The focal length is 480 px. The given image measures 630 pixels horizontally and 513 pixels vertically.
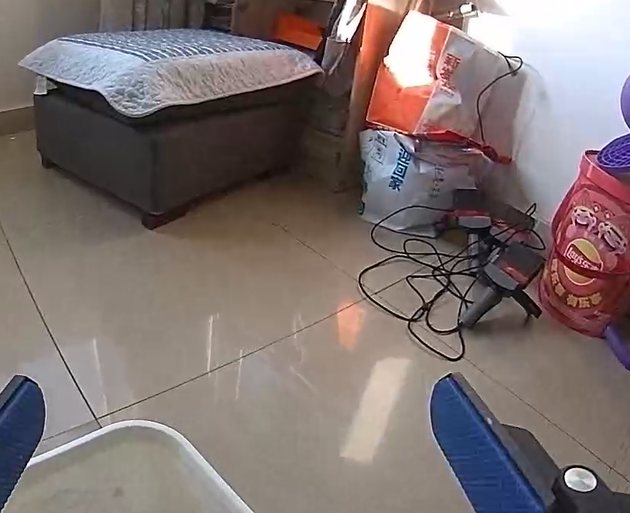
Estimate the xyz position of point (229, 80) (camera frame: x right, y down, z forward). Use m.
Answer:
(-0.182, -0.395, 1.004)

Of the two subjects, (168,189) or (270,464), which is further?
(168,189)

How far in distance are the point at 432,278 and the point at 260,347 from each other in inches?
17.82

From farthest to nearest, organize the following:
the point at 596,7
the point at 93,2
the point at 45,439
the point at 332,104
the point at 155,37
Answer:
the point at 93,2 > the point at 332,104 > the point at 155,37 > the point at 596,7 > the point at 45,439

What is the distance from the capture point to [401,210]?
118.0 centimetres

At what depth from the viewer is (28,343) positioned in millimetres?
676

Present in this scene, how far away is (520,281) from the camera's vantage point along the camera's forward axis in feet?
2.916

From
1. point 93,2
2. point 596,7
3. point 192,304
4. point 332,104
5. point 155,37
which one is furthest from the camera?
point 93,2

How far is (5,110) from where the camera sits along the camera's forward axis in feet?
4.561

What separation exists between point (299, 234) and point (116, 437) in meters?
0.842

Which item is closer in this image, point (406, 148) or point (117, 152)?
point (117, 152)

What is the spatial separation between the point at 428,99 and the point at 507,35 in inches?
12.60

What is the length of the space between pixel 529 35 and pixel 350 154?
606mm

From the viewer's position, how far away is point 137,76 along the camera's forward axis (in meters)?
0.842

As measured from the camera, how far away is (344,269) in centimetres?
101.7

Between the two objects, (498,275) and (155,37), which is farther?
(155,37)

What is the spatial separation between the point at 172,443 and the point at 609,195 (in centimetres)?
91.1

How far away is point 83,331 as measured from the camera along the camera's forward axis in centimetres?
72.8

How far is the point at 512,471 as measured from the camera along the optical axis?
76mm

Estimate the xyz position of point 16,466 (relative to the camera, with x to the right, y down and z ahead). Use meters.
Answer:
(-0.062, 0.046, 0.080)

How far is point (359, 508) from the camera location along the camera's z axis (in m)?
0.554

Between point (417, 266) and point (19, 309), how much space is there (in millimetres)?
841

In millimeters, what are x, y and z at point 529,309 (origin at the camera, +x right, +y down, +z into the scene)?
(451, 110, 923)
